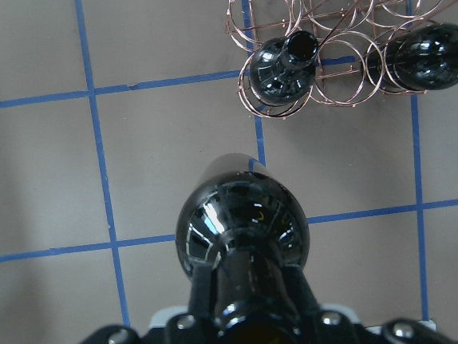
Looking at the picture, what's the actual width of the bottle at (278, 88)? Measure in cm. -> 7.0 cm
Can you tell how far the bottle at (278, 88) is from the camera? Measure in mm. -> 382 mm
